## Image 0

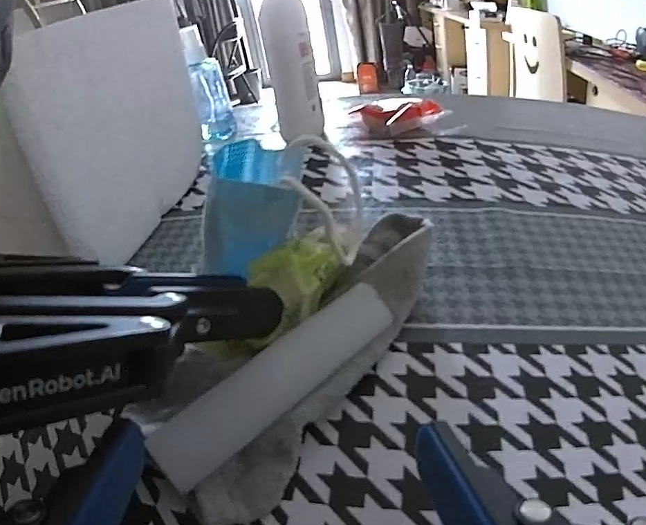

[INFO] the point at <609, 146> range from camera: 35.1 cm.
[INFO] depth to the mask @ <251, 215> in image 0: 16.5 cm.
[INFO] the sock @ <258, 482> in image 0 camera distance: 12.5 cm.
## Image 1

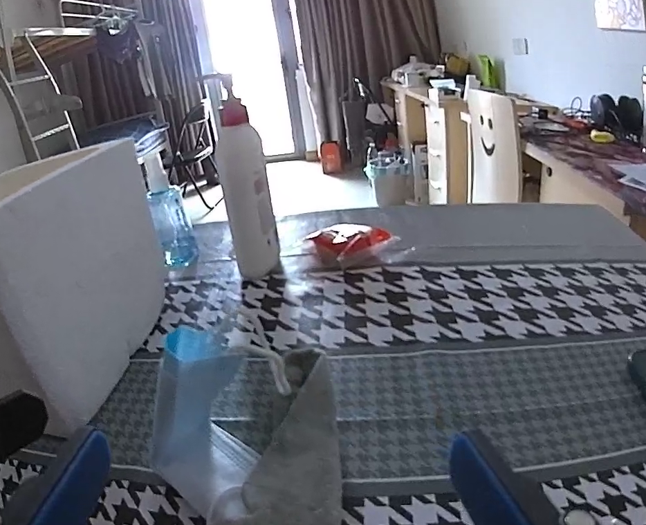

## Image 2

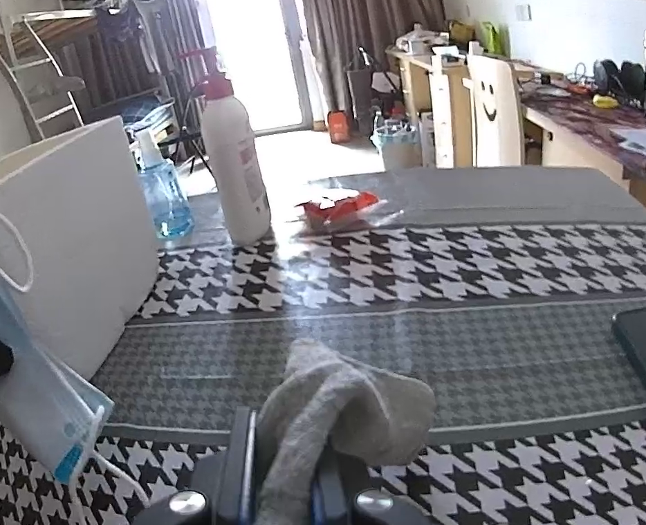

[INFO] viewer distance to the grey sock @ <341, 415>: 10.0 cm.
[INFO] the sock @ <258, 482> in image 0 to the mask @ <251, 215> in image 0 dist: 10.0 cm.
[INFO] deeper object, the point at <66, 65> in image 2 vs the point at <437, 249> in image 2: The point at <66, 65> in image 2.
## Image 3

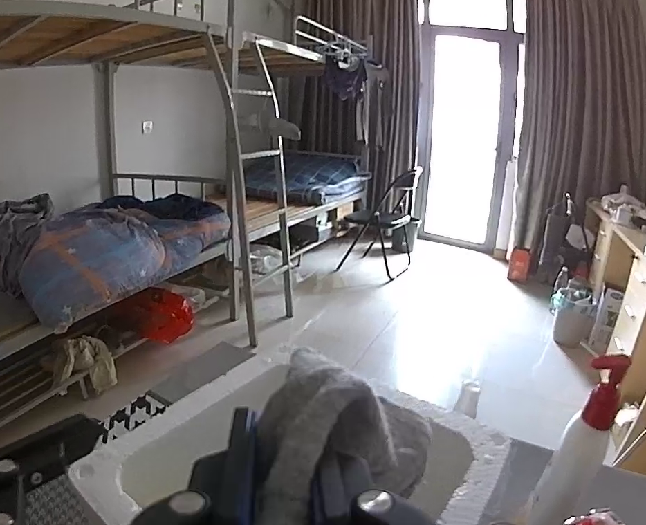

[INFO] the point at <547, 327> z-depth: 242.9 cm.
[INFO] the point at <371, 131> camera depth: 359.0 cm.
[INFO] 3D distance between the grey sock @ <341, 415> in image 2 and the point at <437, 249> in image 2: 29.5 cm.
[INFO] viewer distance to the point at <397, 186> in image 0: 29.7 cm.
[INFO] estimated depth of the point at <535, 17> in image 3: 281.5 cm.
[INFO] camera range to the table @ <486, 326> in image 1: 31.2 cm.
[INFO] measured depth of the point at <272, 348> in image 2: 28.7 cm.
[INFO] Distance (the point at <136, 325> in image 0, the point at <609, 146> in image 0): 44.9 cm.
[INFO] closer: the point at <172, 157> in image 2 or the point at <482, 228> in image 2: The point at <482, 228> in image 2.
